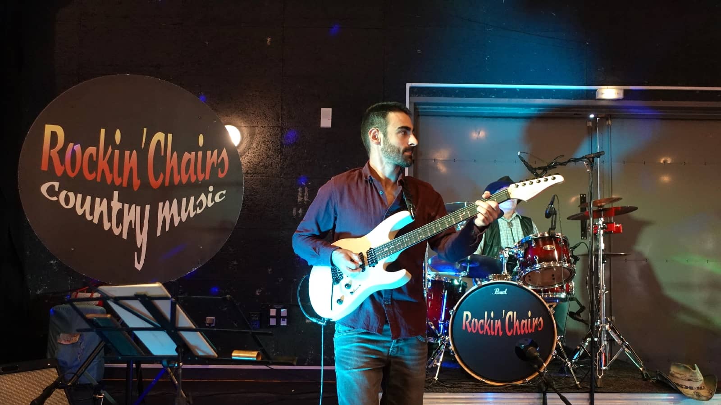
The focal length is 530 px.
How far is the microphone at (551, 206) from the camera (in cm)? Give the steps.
Edges: (556, 195), (546, 218)
True size across the view ≈ 24.6 cm
Apparent size = √((556 − 546)² + (218 − 195)²) = 25 px
Distance from the camera = focal length × true size / apparent size = 530 × 24.6 / 25 = 521.5 cm
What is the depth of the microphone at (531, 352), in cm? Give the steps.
Edges: (515, 347), (544, 366)
True size across the view ≈ 29.3 cm
Apparent size = √((544 − 515)² + (366 − 347)²) = 35 px
Distance from the camera = focal length × true size / apparent size = 530 × 29.3 / 35 = 443.7 cm
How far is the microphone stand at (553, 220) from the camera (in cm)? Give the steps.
Edges: (552, 206), (552, 235)
True size across the view ≈ 29.2 cm
Apparent size = 235 − 206 = 29 px
Distance from the camera = focal length × true size / apparent size = 530 × 29.2 / 29 = 533.7 cm
